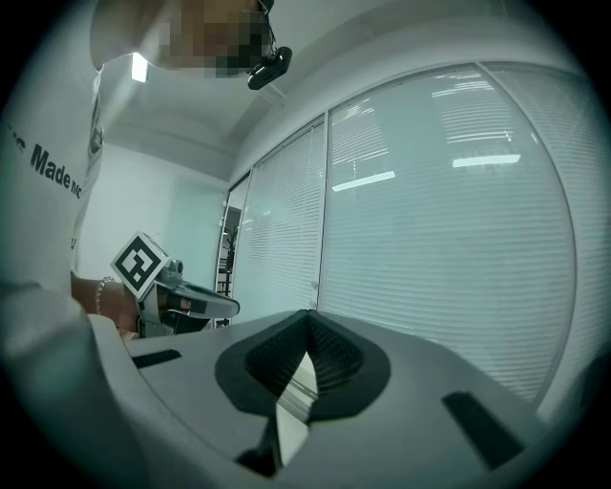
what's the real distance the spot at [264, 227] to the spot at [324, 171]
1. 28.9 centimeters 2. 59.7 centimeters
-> 2.
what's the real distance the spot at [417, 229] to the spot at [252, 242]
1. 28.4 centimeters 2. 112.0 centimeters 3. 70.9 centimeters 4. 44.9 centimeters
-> 2.
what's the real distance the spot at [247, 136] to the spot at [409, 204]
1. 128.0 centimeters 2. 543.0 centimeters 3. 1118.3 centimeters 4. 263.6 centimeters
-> 4.
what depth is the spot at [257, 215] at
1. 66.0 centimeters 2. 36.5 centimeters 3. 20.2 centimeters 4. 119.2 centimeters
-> 4.
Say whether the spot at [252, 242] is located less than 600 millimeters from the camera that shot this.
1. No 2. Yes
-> 1.
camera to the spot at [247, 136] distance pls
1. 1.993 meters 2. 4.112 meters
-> 1.
